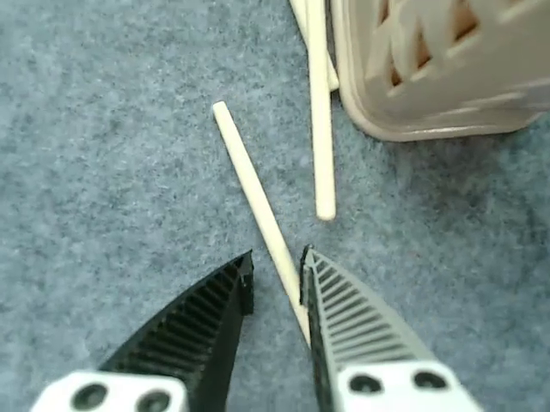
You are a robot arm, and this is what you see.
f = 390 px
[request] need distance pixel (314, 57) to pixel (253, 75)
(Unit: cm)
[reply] 2.4 cm.
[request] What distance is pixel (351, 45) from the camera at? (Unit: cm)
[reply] 14.5 cm.
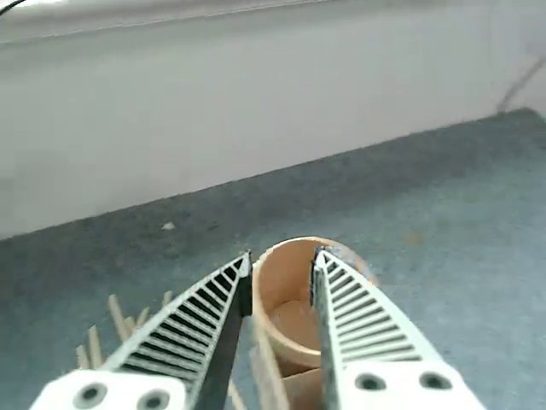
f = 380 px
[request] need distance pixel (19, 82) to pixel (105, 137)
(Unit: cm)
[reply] 9.1 cm.
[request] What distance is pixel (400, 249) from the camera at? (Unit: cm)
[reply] 46.8 cm.
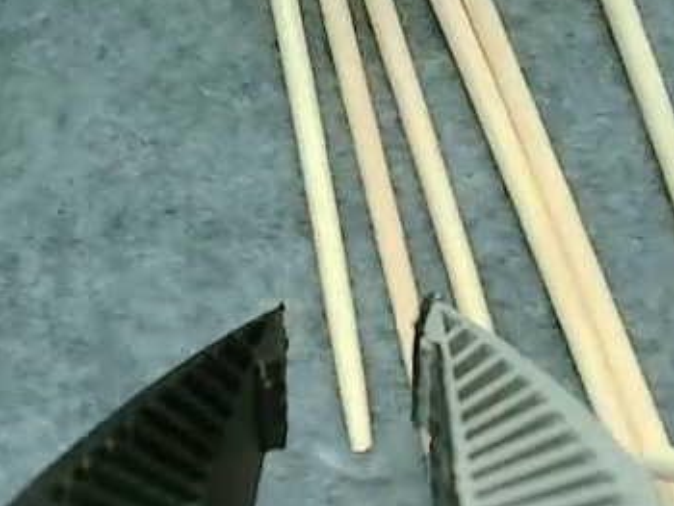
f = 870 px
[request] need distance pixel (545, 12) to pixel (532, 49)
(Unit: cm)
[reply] 0.8 cm.
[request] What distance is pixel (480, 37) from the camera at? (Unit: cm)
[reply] 17.5 cm.
